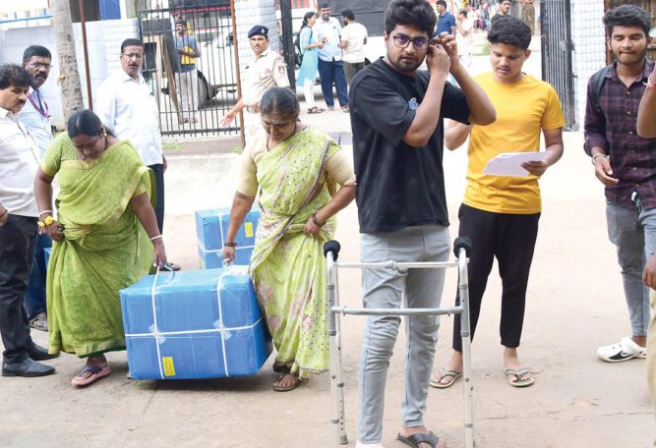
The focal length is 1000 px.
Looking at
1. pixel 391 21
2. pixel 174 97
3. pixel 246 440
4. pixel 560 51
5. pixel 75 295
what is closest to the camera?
pixel 391 21

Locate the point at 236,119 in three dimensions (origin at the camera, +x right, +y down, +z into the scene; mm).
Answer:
(-1388, -1590, 15281)

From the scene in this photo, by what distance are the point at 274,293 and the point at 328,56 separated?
1223cm

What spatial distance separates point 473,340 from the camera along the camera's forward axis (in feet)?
19.4

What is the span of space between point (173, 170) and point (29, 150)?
599 cm

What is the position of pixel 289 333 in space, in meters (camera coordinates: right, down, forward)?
(-0.20, 0.58, 5.34)

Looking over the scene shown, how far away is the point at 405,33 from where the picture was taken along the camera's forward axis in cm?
391

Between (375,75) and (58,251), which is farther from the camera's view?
(58,251)

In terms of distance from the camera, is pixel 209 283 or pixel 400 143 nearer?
pixel 400 143

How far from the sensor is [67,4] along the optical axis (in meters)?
11.8

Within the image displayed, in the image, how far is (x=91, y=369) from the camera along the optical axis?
5.64 meters

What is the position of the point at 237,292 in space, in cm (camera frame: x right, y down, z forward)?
(-47, 36, 521)

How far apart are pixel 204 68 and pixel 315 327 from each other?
14.7 metres

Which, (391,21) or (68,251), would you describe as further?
(68,251)

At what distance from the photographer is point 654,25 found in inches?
514

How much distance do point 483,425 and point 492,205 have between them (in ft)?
3.64

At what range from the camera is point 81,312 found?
5.57 meters

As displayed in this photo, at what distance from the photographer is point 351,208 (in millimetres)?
9939

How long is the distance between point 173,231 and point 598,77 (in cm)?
523

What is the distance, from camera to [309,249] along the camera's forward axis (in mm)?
5212

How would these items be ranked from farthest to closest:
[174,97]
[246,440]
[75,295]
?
1. [174,97]
2. [75,295]
3. [246,440]

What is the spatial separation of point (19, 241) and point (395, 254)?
2.69 meters

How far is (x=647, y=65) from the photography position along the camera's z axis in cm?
508
